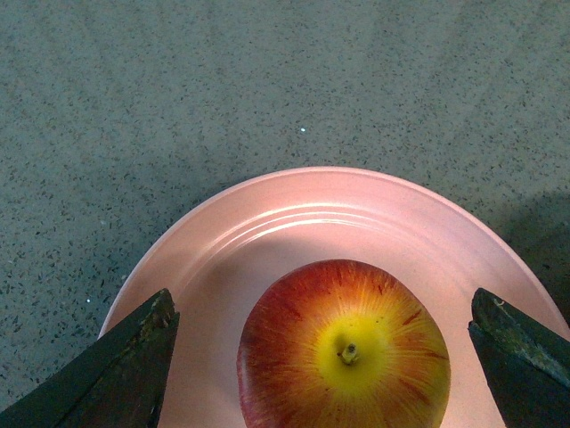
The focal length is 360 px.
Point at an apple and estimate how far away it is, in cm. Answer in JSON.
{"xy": [341, 349], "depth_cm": 10.6}
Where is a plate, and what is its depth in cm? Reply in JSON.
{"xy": [278, 222], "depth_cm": 19.0}
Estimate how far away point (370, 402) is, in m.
0.098
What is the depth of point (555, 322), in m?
0.152
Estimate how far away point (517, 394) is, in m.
0.081
